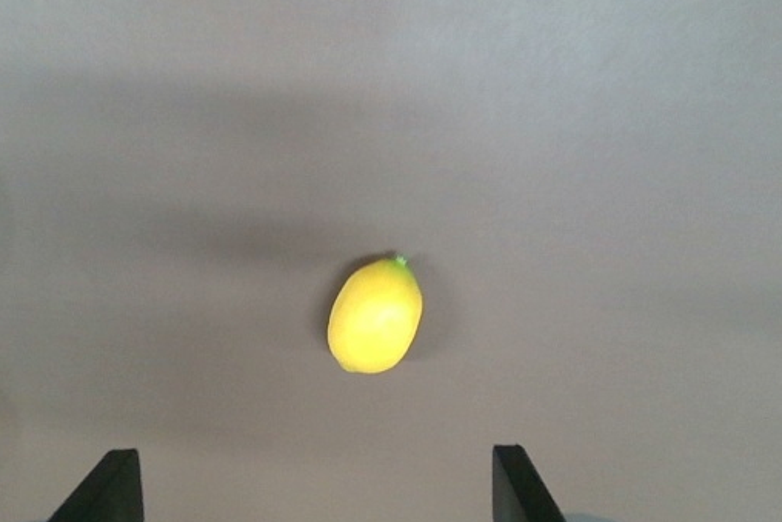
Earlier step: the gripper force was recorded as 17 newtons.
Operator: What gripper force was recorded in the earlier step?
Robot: 17 newtons
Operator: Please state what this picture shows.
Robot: The picture shows a yellow lemon with a green tip resting on a plain greyish surface, with two dark gripper fingers visible at the bottom edge.
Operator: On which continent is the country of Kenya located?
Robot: Kenya is located in Africa.
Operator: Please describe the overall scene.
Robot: A single yellow lemon, green at its upper end, lies on a plain grey-beige surface marked by soft shadows. Two dark gripper fingers extend into view from the bottom edge, one toward the left and one right of the centre. The gripper is open and is not holding the lemon.
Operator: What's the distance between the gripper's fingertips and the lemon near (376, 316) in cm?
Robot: 23.4
